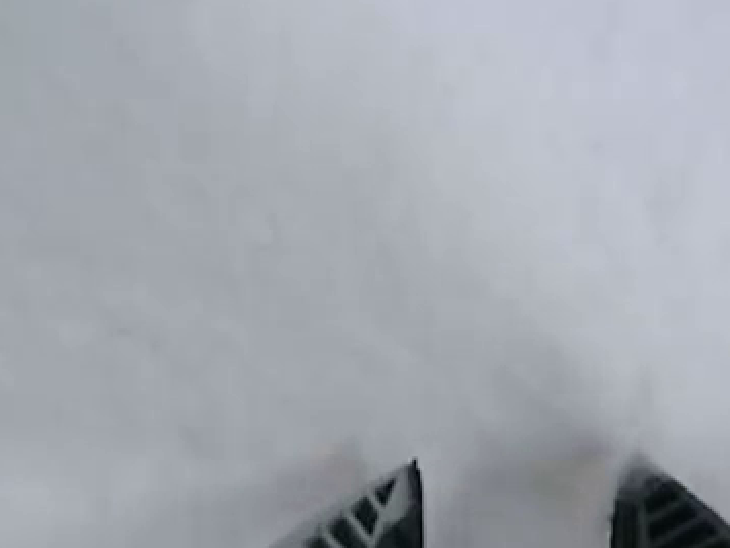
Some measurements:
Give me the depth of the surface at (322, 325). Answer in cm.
About 10.9 centimetres

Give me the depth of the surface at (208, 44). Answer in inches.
About 4.1 inches

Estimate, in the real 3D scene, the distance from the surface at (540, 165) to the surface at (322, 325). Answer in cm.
About 3.1 centimetres

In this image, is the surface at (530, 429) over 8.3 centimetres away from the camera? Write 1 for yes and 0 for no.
1

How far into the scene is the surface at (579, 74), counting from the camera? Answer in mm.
About 102 millimetres

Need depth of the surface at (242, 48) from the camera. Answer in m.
About 0.105 metres

